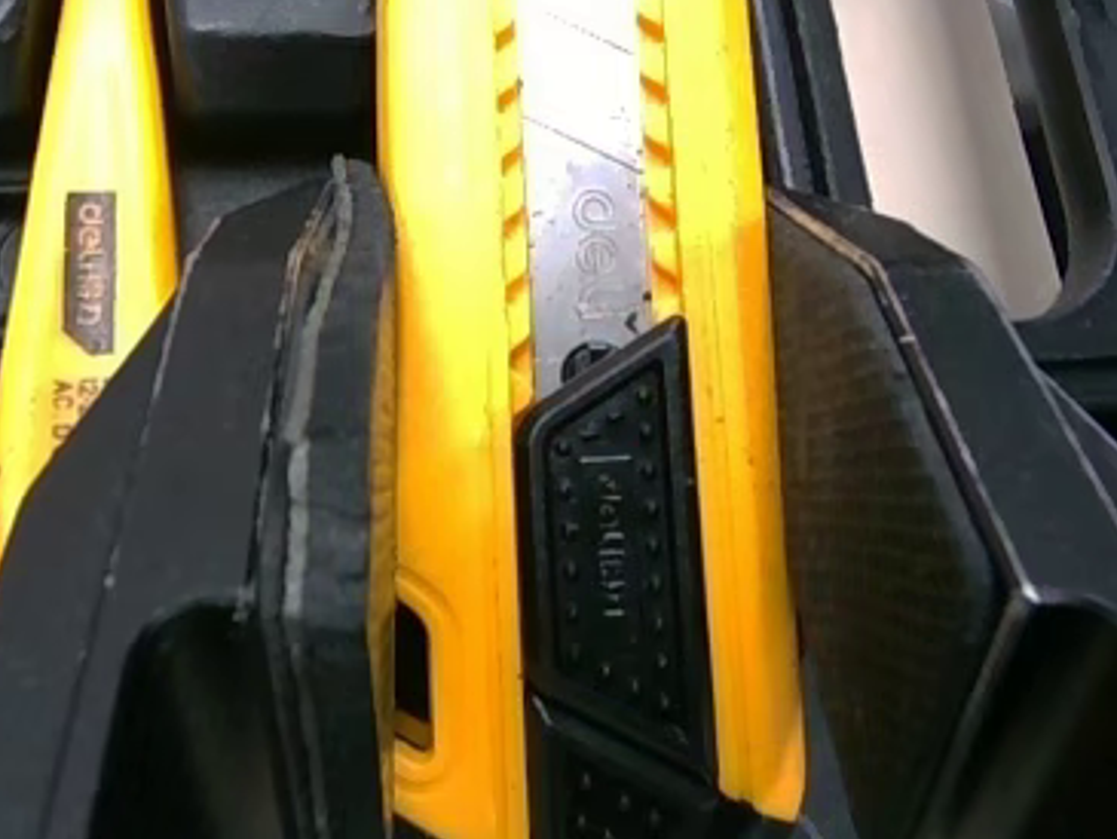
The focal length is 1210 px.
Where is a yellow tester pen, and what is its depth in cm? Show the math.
Location: (96, 225)
Endpoints: (30, 192), (169, 215)
Size in the image = √((169 - 30)² + (215 - 192)²) = 141 px
Actual size ≈ 1.3 cm
Distance from the camera = focal length × actual size / size in the image = 1210 × 1.3 / 141 = 11.2 cm
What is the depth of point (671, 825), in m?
0.081
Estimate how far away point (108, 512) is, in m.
0.060
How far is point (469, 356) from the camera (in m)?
0.088
